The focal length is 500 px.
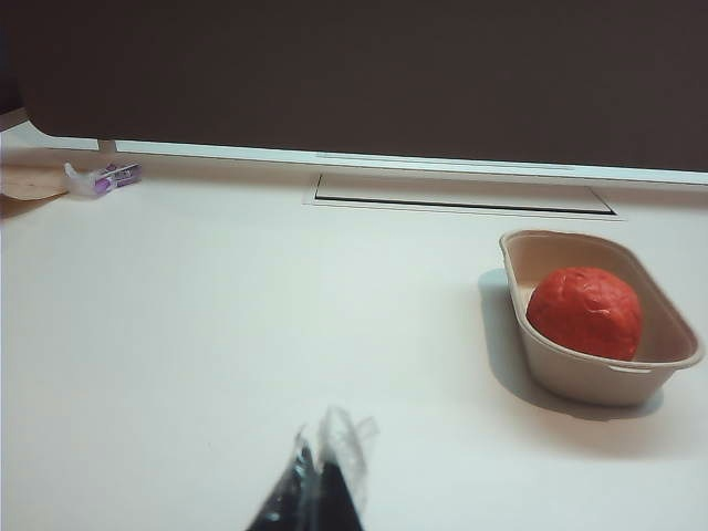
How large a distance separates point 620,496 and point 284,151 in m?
0.618

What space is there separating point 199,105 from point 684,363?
64.5cm

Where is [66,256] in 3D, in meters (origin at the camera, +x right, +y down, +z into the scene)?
(-0.282, -0.010, 0.480)

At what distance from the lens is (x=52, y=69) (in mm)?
681

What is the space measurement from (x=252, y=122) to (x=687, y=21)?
57.6cm

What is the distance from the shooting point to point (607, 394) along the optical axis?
0.320 meters

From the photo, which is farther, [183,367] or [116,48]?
[116,48]

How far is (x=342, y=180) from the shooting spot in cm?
69.6

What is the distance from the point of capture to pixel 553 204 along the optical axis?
65.5 cm

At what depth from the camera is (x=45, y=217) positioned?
55.2 cm

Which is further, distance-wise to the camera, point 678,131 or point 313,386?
point 678,131

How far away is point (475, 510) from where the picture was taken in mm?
265

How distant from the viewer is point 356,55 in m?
0.659

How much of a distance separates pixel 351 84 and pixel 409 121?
9.5 centimetres

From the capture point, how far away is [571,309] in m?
0.323

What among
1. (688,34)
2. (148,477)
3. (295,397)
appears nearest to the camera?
(148,477)

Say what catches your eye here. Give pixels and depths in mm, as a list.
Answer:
- lunchbox [663, 319]: 359 mm
- orange [584, 312]: 318 mm

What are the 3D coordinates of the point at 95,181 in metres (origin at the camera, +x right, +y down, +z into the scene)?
(-0.321, -0.102, 0.606)
